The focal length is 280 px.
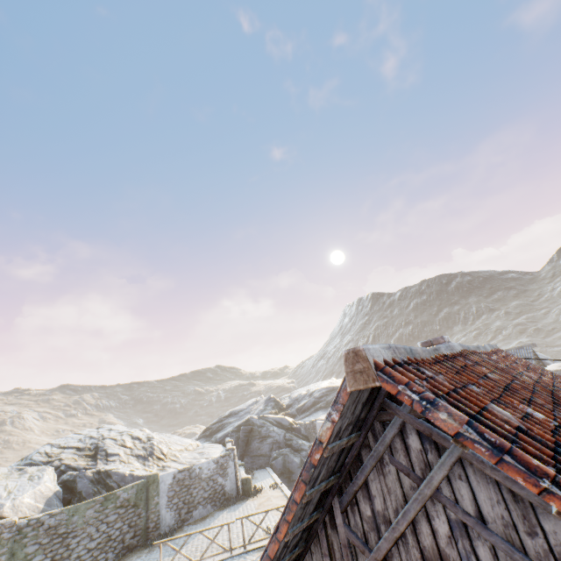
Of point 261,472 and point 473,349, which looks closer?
point 473,349

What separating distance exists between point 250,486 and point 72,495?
35.7ft

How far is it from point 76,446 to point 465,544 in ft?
97.7

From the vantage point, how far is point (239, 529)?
1473 cm

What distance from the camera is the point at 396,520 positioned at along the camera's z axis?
8.19ft

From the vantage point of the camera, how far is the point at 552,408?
121 inches

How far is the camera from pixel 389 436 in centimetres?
265

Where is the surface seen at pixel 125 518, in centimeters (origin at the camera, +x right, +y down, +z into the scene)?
(-833, 1282, 1511)

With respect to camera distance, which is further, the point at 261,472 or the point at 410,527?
the point at 261,472

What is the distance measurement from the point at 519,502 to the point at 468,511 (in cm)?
37

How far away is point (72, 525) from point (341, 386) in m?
19.0

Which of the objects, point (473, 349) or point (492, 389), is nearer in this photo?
point (492, 389)

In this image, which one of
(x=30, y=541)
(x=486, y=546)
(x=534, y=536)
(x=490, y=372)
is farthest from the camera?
(x=30, y=541)

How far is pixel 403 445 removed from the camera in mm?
2586

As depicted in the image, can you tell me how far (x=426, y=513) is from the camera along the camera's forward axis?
2383 millimetres

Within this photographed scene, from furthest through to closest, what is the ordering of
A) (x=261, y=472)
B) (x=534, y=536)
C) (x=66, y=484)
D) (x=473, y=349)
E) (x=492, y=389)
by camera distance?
(x=261, y=472) > (x=66, y=484) > (x=473, y=349) > (x=492, y=389) > (x=534, y=536)

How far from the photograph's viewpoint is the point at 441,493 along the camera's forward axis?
232 cm

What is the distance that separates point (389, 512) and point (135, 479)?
21.2 metres

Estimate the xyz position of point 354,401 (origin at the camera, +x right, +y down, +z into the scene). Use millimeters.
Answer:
(644, 1048, 2439)

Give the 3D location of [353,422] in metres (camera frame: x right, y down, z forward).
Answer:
(0.68, 1.32, 2.62)

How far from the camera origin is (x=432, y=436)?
241cm

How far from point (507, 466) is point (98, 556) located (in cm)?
2029

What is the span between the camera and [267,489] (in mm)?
20531
